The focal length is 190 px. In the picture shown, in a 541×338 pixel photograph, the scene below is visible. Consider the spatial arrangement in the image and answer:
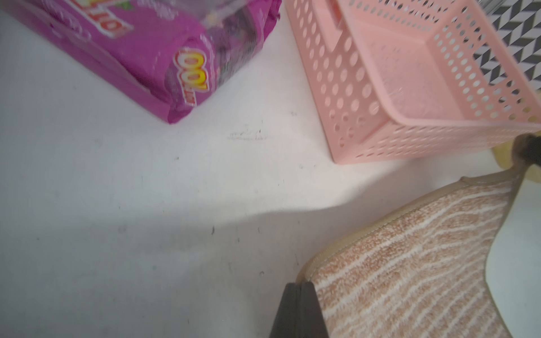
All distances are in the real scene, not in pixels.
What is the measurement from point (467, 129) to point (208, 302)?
25.2 centimetres

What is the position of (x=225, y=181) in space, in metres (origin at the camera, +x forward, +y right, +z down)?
(0.154, -0.043, 0.005)

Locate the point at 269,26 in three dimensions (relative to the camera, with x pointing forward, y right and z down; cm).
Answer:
(20.2, -1.0, -14.9)

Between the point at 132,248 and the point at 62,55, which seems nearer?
the point at 132,248

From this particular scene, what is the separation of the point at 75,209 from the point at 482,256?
0.36 meters

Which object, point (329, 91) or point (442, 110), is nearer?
point (329, 91)

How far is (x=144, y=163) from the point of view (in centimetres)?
13.7

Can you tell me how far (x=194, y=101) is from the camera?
0.15 metres

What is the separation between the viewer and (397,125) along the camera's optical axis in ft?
0.46

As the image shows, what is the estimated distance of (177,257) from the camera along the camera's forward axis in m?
0.13

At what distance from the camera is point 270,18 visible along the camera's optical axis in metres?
0.20

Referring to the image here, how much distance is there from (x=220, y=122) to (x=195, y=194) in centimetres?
6.5

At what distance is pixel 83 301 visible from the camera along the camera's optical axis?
104 mm

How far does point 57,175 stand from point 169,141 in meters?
0.07

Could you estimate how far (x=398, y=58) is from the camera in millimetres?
332

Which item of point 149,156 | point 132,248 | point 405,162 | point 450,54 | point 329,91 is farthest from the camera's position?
point 450,54

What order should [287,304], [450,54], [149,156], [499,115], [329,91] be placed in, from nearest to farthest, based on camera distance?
[287,304], [149,156], [329,91], [499,115], [450,54]

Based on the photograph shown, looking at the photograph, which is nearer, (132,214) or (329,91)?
(132,214)

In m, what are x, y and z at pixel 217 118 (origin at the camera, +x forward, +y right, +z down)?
(0.170, -0.055, -0.047)

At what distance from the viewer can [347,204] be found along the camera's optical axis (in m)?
0.19

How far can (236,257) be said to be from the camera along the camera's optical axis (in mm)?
138

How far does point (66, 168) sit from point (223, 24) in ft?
0.47

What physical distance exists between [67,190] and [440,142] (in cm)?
31.3
